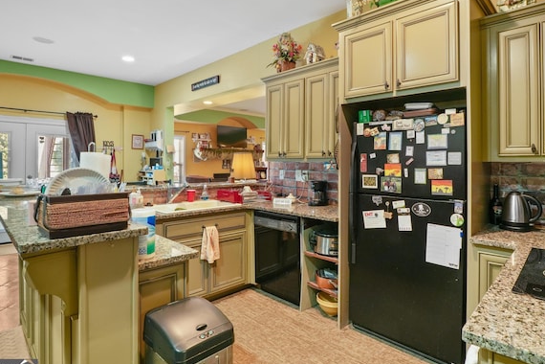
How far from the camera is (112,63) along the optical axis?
4885mm

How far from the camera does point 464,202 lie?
6.22 ft

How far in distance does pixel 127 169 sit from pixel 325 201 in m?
4.45

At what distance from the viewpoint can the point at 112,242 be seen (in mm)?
1425

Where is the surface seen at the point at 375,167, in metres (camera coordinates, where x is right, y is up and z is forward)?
(0.77, 0.11, 2.30)

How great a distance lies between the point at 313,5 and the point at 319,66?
2.14 ft

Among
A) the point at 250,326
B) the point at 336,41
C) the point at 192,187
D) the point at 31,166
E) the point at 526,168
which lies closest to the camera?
the point at 526,168

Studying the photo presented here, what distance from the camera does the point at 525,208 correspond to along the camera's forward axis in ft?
6.41

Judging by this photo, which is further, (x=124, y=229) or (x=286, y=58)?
(x=286, y=58)

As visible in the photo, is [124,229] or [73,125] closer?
[124,229]

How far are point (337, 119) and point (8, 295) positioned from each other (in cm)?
378

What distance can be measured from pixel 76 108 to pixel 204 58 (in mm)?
2748

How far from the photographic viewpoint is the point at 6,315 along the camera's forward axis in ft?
9.51

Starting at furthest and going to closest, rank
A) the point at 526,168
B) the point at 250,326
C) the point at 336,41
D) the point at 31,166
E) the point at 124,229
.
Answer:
1. the point at 31,166
2. the point at 336,41
3. the point at 250,326
4. the point at 526,168
5. the point at 124,229

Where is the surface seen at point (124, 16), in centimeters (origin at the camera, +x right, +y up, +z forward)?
(-158, 178, 337)

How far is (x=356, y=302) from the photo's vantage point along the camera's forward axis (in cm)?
248

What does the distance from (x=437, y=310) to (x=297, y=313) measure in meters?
1.22

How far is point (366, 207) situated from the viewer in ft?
7.74

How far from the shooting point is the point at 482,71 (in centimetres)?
204

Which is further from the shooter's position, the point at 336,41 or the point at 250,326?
the point at 336,41

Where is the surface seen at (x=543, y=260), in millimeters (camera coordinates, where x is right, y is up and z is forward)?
(1238, -355, 1386)

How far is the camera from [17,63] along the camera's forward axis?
481 centimetres

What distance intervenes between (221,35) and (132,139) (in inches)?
131
